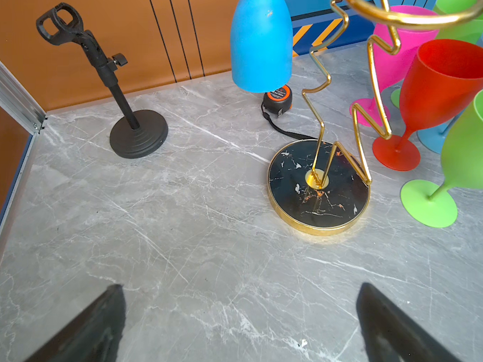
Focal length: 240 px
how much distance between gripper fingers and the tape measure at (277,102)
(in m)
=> ~0.402 metres
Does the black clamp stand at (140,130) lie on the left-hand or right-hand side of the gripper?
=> left
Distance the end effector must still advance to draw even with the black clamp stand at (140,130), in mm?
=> ~369 millimetres
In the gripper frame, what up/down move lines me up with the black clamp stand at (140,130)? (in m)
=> down: 0.068 metres
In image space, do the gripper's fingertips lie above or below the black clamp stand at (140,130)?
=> below
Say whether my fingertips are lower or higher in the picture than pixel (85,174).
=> lower
